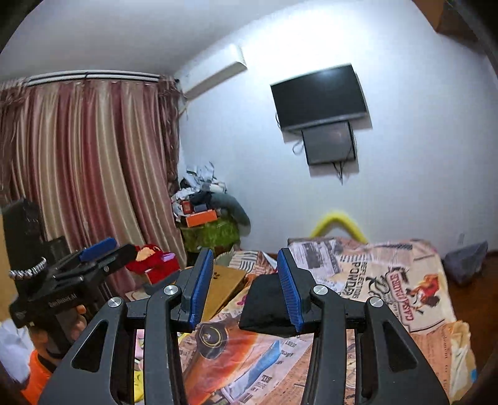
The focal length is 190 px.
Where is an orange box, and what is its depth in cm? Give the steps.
Position in the image: (199, 218)
Edges: (186, 222), (216, 214)
Size in pixels = √((216 − 186)² + (222 − 214)²) = 31 px
Physical size ≈ 26.7 cm
Depth = focal length × physical size ÷ size in pixels = 190 × 26.7 ÷ 31 = 163.6 cm
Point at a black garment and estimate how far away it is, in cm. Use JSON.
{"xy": [265, 314], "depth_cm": 48.0}
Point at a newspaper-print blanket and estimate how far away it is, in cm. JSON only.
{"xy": [249, 367], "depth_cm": 36.3}
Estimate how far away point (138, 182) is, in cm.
164.1
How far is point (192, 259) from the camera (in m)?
1.916
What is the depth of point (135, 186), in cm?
162.5
